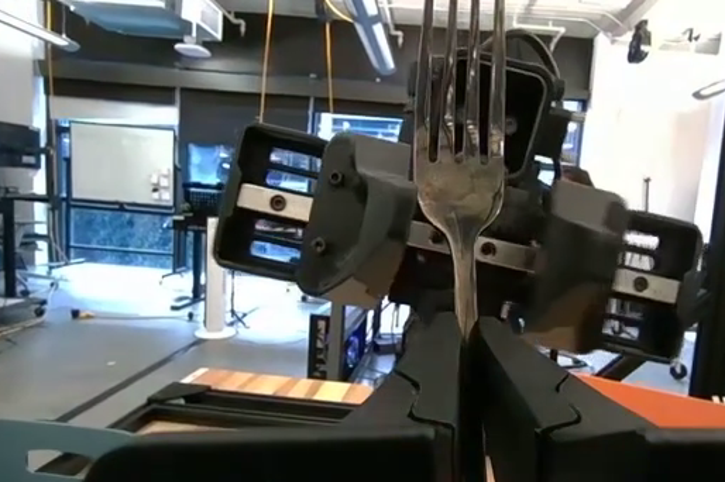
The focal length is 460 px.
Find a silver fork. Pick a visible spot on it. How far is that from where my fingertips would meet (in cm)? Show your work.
Where the fingertips would meet: pixel (468, 337), depth ≈ 11.0 cm
Silver fork: pixel (457, 174), depth ≈ 10.7 cm
Forward = object depth − fingertip depth = 10.7 − 11.0 = -0.3 cm
Right of the fingertips ≈ -0.3 cm
Down from the fingertips ≈ -3.9 cm
Distance = √(forward² + right² + down²) = √((-0.3)² + (-0.3)² + (-3.9)²) = 3.9 cm
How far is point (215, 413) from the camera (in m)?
0.601
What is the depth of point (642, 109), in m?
4.187
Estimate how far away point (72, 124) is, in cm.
426.6
